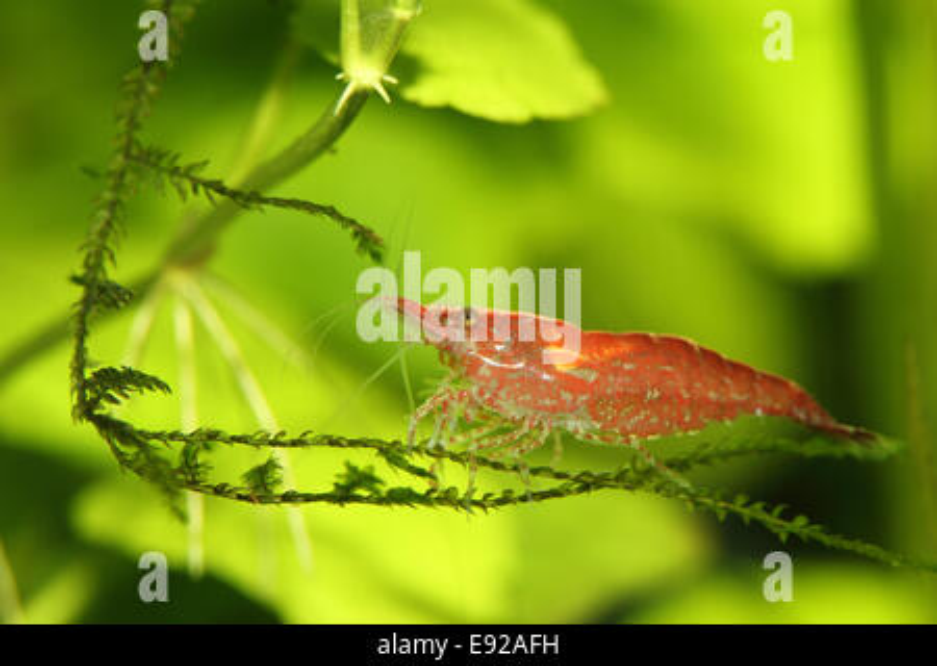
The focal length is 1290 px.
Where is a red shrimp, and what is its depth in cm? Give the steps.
Position in the image: (592, 381)
Opposite edges: (388, 302), (871, 436)
Size in the image = sqrt((871 - 388)^2 + (436 - 302)^2) = 501 px
Real size ≈ 2.4 cm
Depth = focal length * real size / size in the image = 1290 * 2.4 / 501 = 6.2 cm
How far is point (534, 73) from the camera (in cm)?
6.3
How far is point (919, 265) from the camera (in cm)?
7.6
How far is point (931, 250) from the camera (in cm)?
7.6
